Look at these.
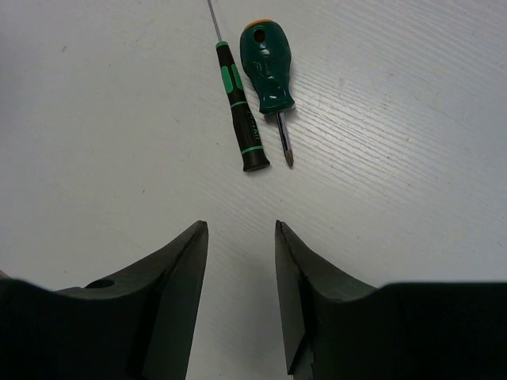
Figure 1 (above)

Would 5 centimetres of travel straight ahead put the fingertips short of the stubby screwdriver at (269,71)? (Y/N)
Y
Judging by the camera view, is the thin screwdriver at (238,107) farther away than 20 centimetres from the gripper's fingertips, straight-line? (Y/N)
N
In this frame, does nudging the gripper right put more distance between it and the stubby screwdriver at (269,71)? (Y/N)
N
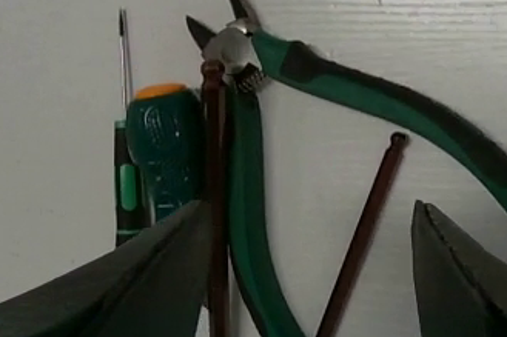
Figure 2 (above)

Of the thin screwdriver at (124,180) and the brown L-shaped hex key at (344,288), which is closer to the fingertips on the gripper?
the brown L-shaped hex key
